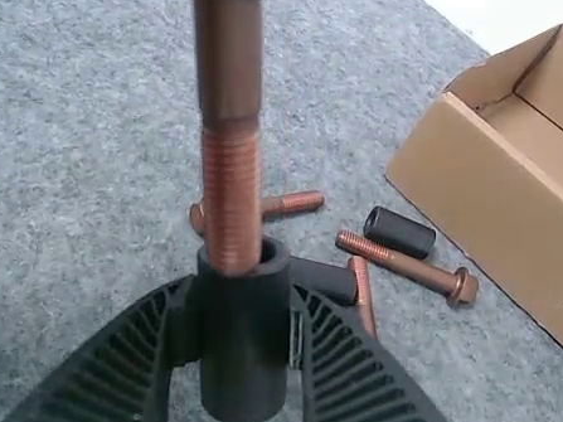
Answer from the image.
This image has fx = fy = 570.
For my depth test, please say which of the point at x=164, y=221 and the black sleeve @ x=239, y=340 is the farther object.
point at x=164, y=221

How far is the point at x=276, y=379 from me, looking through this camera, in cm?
12.6

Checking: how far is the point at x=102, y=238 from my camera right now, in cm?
25.3

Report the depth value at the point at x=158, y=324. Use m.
0.110

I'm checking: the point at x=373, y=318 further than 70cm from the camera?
No

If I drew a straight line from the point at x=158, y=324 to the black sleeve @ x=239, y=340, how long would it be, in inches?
0.7

